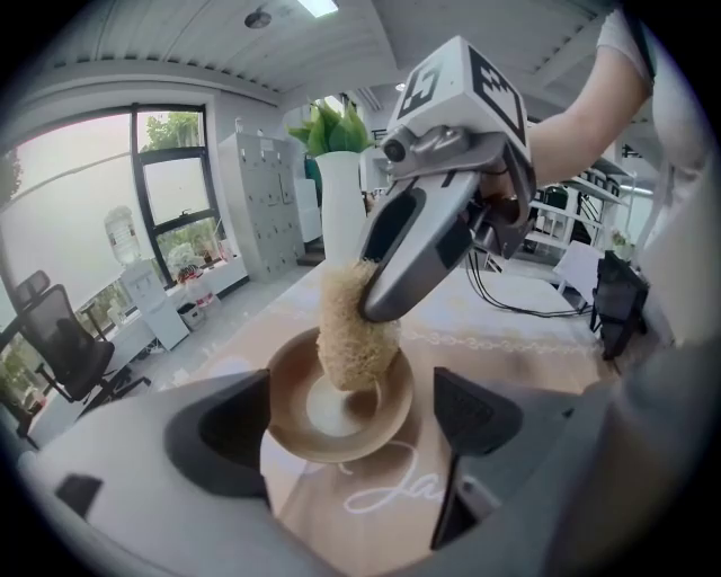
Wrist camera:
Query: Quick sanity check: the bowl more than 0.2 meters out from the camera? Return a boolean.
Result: false
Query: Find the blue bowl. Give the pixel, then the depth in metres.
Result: not in frame
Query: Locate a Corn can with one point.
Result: not in view
